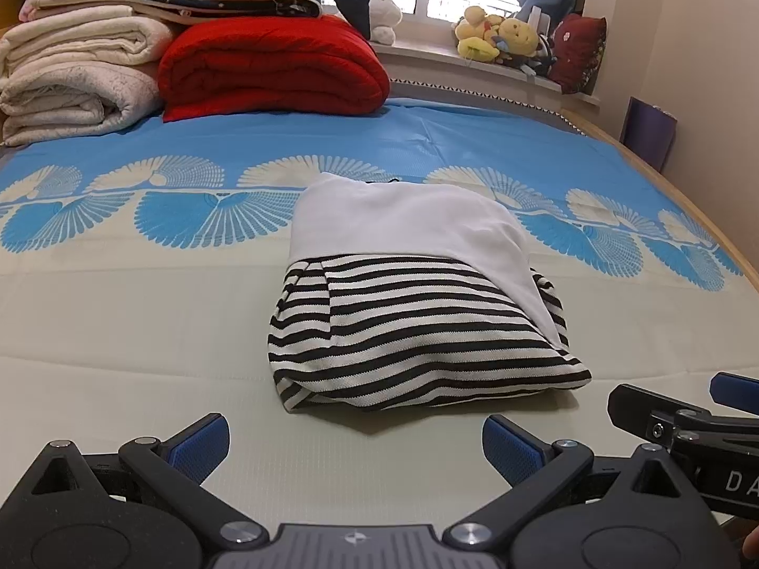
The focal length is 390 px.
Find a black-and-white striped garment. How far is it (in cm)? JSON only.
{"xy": [368, 332], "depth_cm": 29.6}
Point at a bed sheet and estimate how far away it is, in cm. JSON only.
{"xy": [117, 270], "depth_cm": 41.8}
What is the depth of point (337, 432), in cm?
30.4
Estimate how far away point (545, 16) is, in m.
1.308
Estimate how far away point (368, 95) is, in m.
0.857
